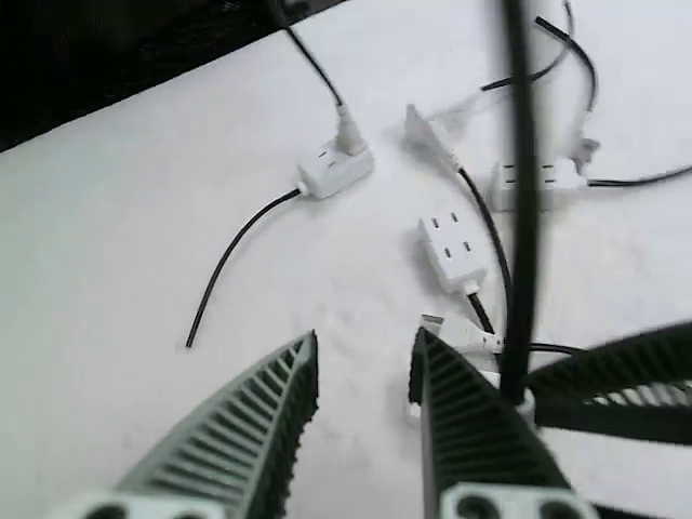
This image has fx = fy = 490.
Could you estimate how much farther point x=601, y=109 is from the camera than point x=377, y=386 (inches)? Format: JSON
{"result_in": 2.2}
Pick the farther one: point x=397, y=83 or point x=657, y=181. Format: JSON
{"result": "point x=397, y=83"}
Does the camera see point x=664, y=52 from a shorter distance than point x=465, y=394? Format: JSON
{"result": false}
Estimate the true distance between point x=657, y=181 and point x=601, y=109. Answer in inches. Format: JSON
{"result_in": 2.3}
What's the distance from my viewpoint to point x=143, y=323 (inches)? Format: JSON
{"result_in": 11.5}
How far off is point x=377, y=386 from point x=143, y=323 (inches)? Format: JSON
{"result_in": 5.7}
